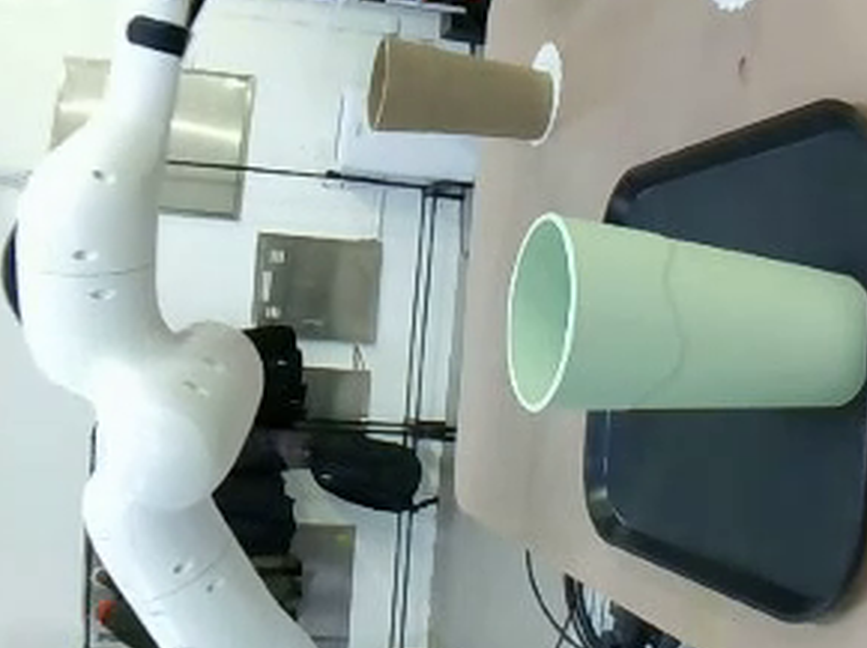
Input: What does the tan cup seen at (423, 88) measure lengthwise? Use m.
Output: 0.17m
Input: how wide the tan cup seen at (423, 88) is? Use m.
Output: 0.07m
Input: I need to know which of the tan cup seen at (423, 88) and the tray seen at (748, 503) is farther from the camera.
Output: The tan cup
